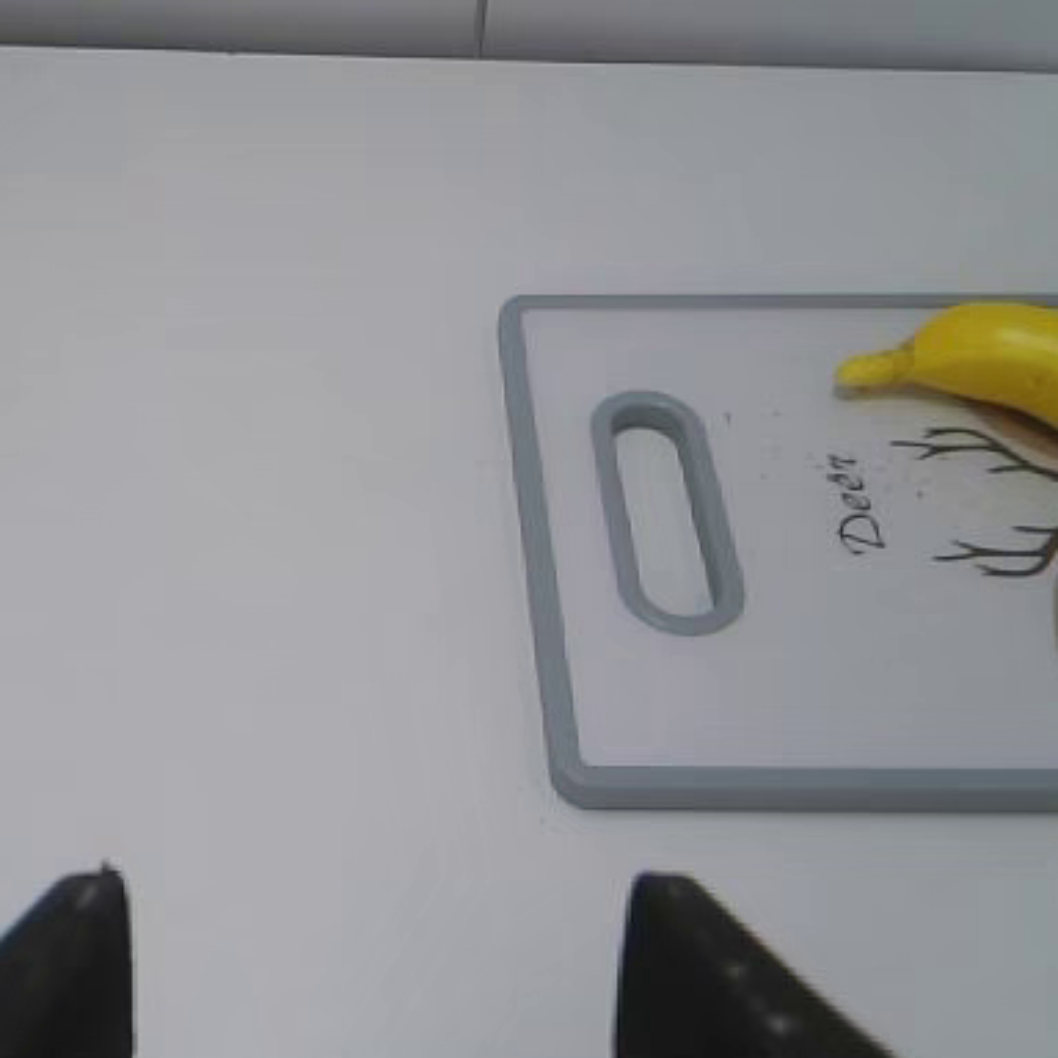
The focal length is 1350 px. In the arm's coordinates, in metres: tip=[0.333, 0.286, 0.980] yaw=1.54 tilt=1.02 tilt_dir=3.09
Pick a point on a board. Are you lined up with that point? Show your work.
Board: at (811, 596)
Where the gripper would land, going straight down: below the picture
Error right in the picture ≈ 0.150 m
Error up in the picture ≈ 0.225 m
Picture right, in the arm's axes = (cos(yaw), sin(yaw)) = (cos(1.54), sin(1.54)) = (0.031, 1.000)
Picture up, in the arm's axes = (-sin(yaw), cos(yaw)) = (-1.000, 0.031)
Move = error right × picture right + error up × picture up = 0.150 × (0.031, 1.000) + 0.225 × (-1.000, 0.031) = (-0.220, 0.157) m
New position = tip + move = (0.333, 0.286) + (-0.220, 0.157) = (0.113, 0.443) m
Length of the move = √((-0.220)² + 0.157²) = 0.270 m
Lined up (within 0.02 m)? 0.270 ≥ 0.02, so no
